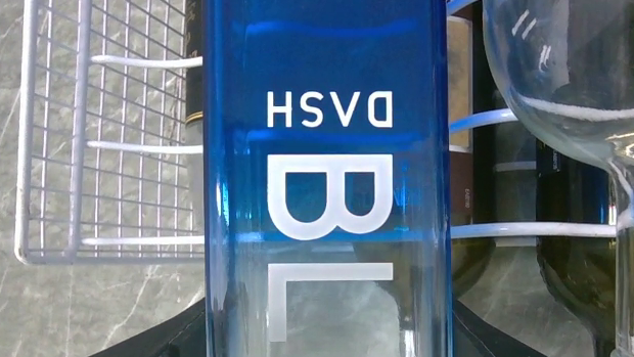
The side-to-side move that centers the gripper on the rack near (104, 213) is 7.9 in left.
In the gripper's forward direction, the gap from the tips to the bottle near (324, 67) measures 0.5 in.
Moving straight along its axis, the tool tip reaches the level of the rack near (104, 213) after 6.6 in.
